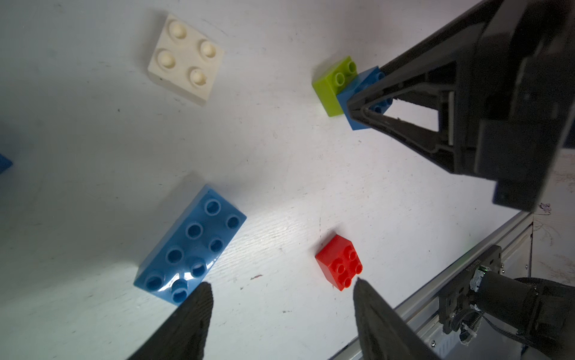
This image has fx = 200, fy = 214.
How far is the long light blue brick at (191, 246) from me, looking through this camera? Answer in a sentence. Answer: The estimated depth of the long light blue brick at (191, 246) from the camera is 119 millimeters.
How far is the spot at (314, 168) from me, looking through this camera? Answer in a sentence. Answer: The estimated depth of the spot at (314, 168) from the camera is 178 millimeters.
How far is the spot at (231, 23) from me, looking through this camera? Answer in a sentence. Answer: The estimated depth of the spot at (231, 23) from the camera is 136 millimeters.
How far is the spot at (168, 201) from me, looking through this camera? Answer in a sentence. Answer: The estimated depth of the spot at (168, 201) from the camera is 130 millimeters.
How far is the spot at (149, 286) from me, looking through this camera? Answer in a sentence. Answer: The estimated depth of the spot at (149, 286) from the camera is 109 millimeters.
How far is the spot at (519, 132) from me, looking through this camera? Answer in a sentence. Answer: The estimated depth of the spot at (519, 132) from the camera is 74 millimeters.
